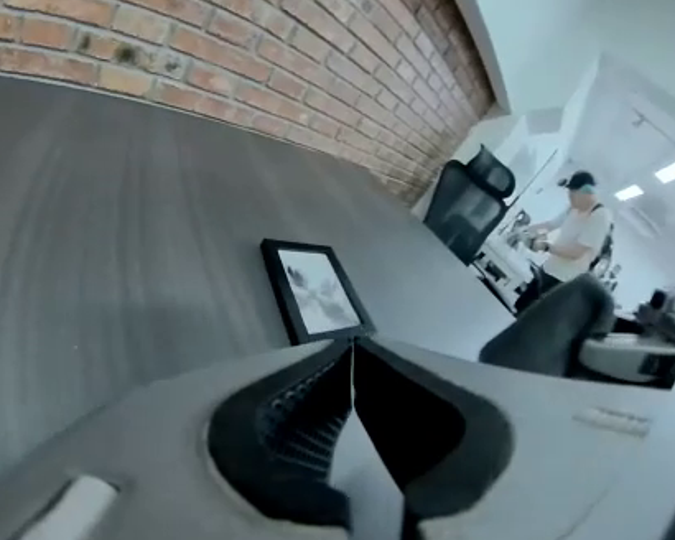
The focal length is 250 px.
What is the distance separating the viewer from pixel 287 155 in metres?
0.605

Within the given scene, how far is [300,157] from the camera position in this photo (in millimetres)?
650

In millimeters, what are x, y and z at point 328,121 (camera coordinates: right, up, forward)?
(-35, 469, 697)

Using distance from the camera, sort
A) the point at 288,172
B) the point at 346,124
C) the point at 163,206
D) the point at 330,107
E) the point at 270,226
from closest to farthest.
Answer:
the point at 163,206
the point at 270,226
the point at 288,172
the point at 330,107
the point at 346,124

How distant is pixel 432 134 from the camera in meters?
1.035

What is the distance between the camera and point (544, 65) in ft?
2.494

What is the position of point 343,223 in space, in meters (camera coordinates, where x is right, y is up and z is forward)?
(0.012, 0.098, 0.515)

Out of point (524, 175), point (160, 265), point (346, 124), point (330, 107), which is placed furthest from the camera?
point (524, 175)

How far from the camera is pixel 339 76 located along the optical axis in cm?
58.2

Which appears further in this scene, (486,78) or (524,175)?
(524,175)

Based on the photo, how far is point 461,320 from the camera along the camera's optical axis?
493 mm

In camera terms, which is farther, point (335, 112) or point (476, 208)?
point (476, 208)

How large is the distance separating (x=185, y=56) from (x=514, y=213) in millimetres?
3240

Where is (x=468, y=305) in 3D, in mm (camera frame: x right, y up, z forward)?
(312, -94, 561)

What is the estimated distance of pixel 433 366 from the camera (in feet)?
0.279

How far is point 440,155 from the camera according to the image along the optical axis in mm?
1239

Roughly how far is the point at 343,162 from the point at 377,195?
19.5 cm

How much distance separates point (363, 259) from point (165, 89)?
1.841 ft

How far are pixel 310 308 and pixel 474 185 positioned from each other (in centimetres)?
120.0

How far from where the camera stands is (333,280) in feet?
1.137

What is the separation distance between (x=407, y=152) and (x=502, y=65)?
585mm

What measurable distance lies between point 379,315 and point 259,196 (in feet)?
0.919

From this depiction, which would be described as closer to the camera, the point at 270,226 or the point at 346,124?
the point at 270,226
